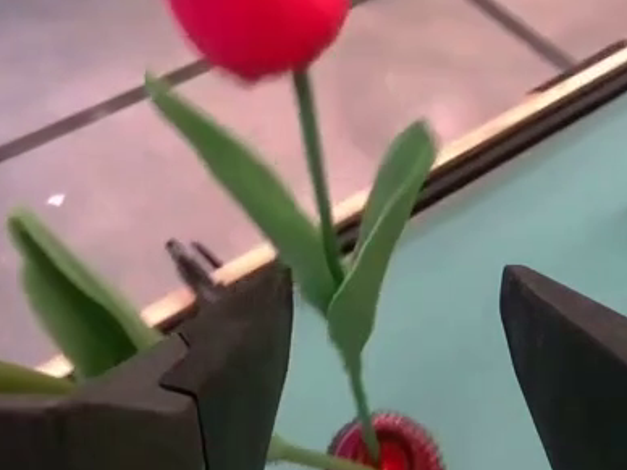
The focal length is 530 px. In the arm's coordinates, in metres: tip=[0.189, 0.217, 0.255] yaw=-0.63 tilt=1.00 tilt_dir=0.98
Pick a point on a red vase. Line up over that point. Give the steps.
Red vase: at (411, 457)
Where the gripper would land: (405, 457)
Gap right in the image ≈ 0.003 m
Gap up in the image ≈ 0.001 m
Image right, in the arm's axes = (cos(yaw), sin(yaw)) = (cos(-0.63), sin(-0.63)) = (0.808, -0.589)
Image up, in the arm's axes = (-sin(yaw), cos(yaw)) = (0.589, 0.808)
Move = gap right × image right + gap up × image up = 0.003 × (0.808, -0.589) + 0.001 × (0.589, 0.808) = (0.003, -0.001) m
Goal = tip + move = (0.189, 0.217) + (0.003, -0.001) = (0.192, 0.216) m
Length of the move = √(0.003² + (-0.001)²) = 0.003 m
Lined up before the move (within 0.02 m)? 0.003 < 0.02, so yes
